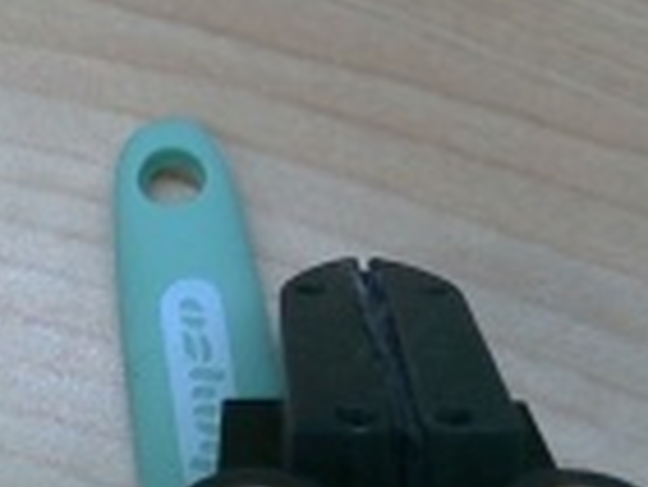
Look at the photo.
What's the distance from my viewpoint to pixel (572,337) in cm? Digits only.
12.5
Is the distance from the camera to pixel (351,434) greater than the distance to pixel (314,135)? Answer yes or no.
no
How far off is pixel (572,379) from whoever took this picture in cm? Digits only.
12.3
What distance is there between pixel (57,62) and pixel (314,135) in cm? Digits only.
3.6
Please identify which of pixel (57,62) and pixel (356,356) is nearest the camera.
pixel (356,356)
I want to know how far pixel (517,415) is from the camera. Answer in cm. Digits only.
7.8
